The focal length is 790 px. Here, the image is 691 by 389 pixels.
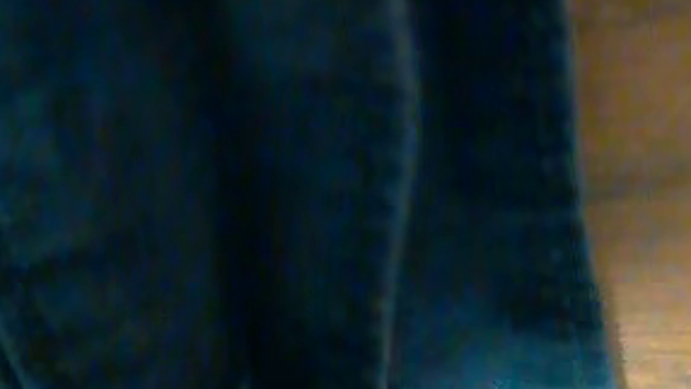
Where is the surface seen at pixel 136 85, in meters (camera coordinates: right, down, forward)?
(-0.021, -0.011, 0.078)

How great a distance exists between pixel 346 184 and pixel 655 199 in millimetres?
30

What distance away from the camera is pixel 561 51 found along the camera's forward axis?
0.241ft

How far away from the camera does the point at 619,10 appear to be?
7.2cm

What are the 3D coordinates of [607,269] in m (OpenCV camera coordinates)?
(0.027, 0.008, 0.085)

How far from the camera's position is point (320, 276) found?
85 mm

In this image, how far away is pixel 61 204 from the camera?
0.08 metres

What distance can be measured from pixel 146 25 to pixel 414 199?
3.2 centimetres

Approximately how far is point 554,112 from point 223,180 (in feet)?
0.11

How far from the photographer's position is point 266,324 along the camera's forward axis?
0.290ft

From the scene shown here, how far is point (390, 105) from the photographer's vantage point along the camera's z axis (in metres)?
0.08

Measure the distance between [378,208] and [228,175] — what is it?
1.6cm

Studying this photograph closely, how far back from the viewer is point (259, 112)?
0.08 m

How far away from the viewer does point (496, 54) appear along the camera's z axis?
7.4cm

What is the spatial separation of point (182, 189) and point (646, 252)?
4.9cm

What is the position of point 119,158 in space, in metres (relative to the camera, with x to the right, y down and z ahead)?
(-0.024, -0.004, 0.081)

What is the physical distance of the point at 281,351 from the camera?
9.0 cm
